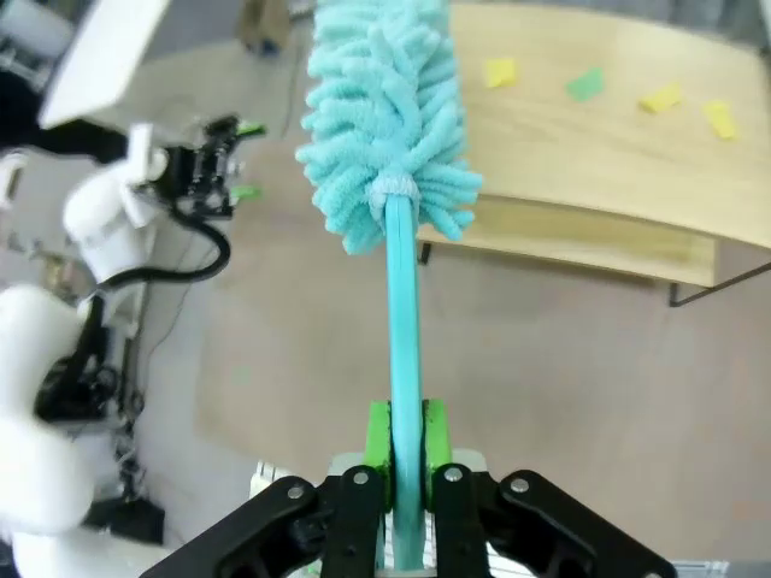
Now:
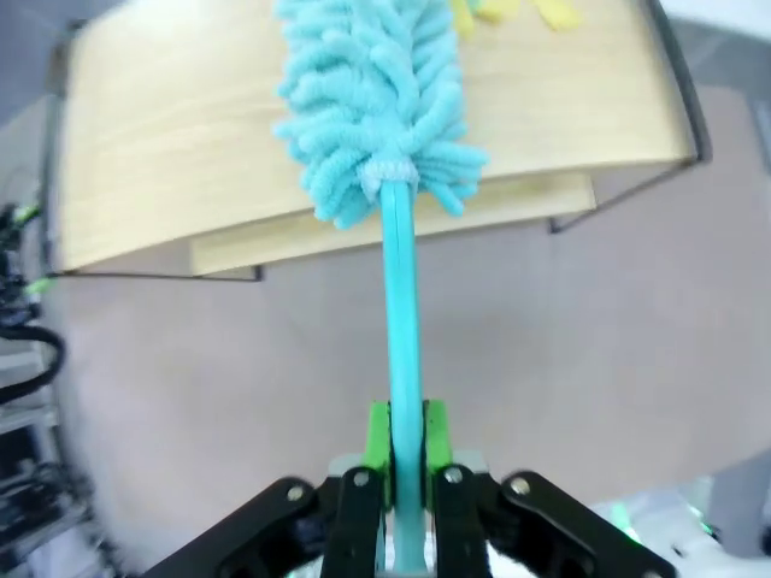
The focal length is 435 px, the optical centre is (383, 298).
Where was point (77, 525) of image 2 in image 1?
[113, 433]
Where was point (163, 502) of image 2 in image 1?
[248, 425]
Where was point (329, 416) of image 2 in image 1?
[441, 396]
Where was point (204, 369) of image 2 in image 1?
[344, 321]
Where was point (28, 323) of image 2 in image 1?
[211, 221]
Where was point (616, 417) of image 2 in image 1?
[672, 478]
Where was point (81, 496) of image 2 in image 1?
[127, 409]
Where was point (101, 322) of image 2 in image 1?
[259, 251]
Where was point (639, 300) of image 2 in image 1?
[721, 383]
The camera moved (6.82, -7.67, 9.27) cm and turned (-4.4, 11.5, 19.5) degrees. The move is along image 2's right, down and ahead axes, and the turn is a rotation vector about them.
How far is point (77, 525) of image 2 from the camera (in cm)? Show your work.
In image 1: (113, 433)
Lens distortion: too large to triangulate
Depth by eye: about 158.1 cm
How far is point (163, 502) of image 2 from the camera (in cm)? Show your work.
In image 1: (248, 425)
Lens distortion: too large to triangulate
Depth by eye: about 62.0 cm
